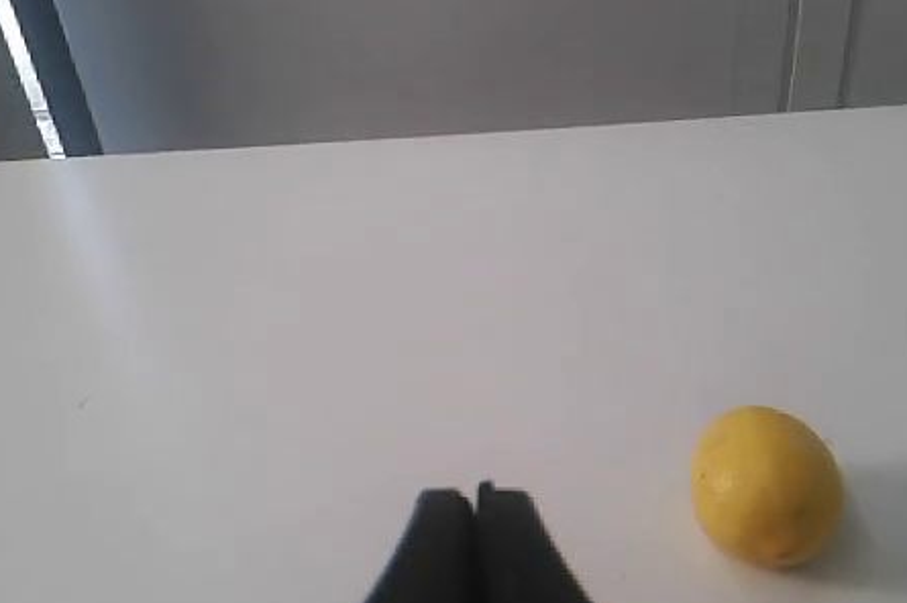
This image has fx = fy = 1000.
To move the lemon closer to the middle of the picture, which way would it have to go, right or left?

left

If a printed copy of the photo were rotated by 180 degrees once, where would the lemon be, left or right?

left

